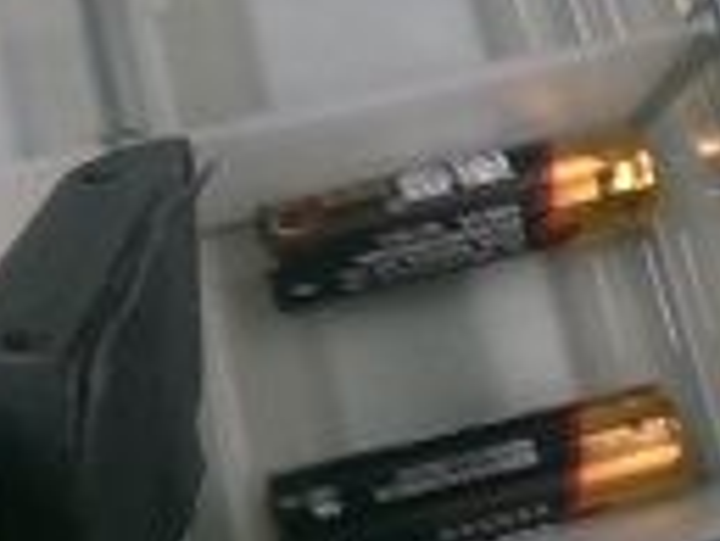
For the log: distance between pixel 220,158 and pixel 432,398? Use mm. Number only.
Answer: 49
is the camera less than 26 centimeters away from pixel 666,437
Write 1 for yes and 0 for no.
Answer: 1
